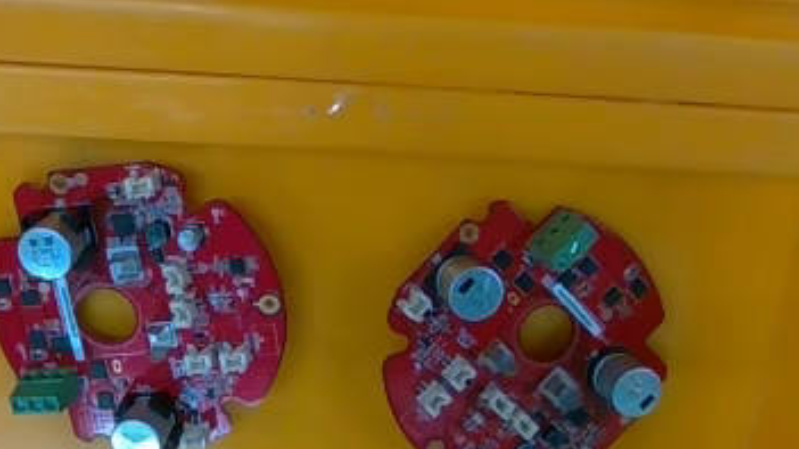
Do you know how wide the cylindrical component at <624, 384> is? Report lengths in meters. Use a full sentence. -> The real width of the cylindrical component at <624, 384> is roughly 0.021 meters.
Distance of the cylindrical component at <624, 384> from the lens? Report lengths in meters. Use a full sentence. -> The estimated depth of the cylindrical component at <624, 384> from the camera is 0.268 meters.
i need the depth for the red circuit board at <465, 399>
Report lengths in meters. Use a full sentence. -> In this image, the depth of the red circuit board at <465, 399> is roughly 0.277 meters.
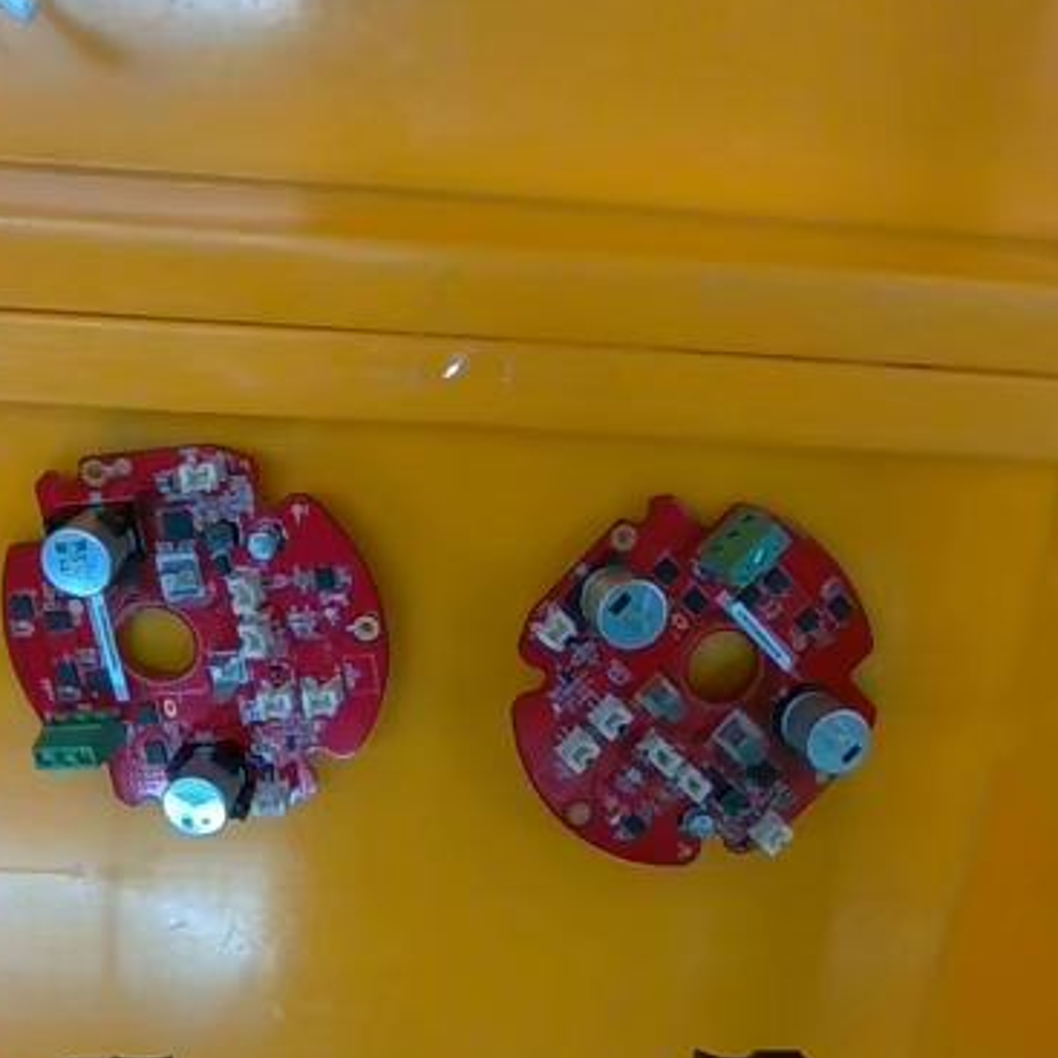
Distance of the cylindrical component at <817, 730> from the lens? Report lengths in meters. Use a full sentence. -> The estimated depth of the cylindrical component at <817, 730> from the camera is 0.264 meters.
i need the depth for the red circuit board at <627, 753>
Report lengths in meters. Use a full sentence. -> In this image, the depth of the red circuit board at <627, 753> is roughly 0.274 meters.
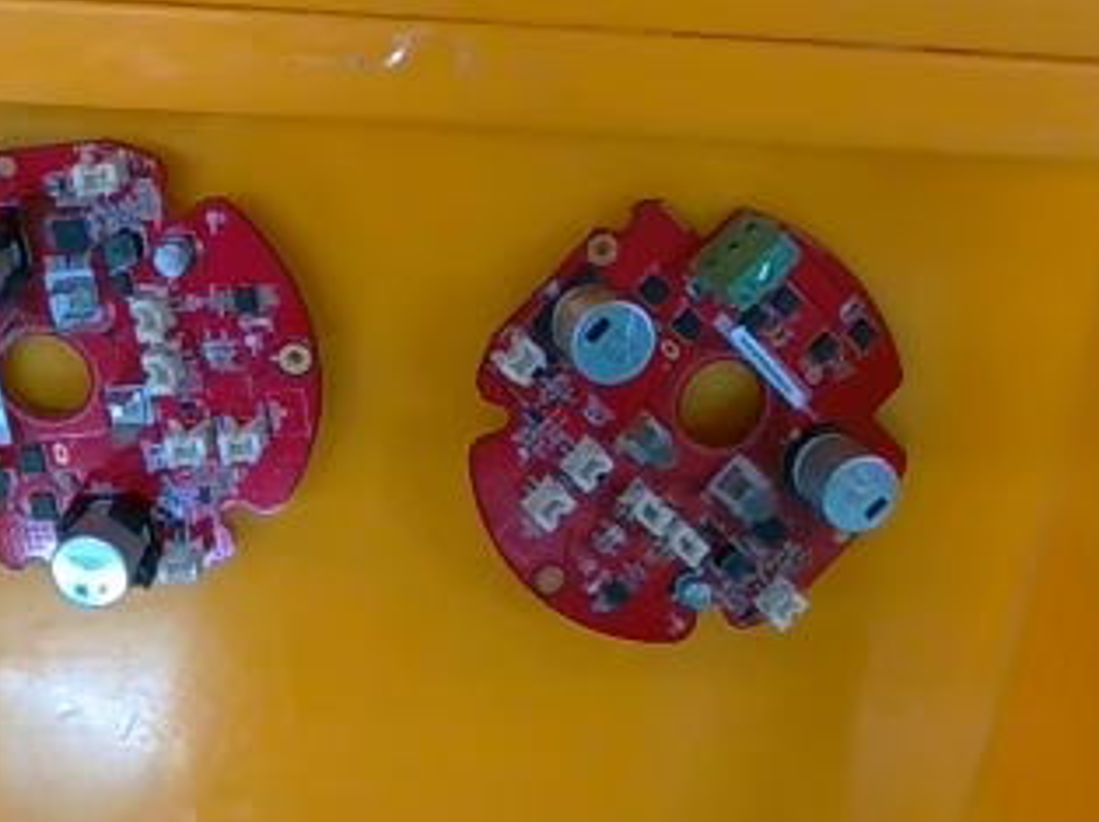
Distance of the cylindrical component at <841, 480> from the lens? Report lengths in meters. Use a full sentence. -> The estimated depth of the cylindrical component at <841, 480> from the camera is 0.269 meters.
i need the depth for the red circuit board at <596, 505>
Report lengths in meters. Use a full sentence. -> In this image, the depth of the red circuit board at <596, 505> is roughly 0.276 meters.
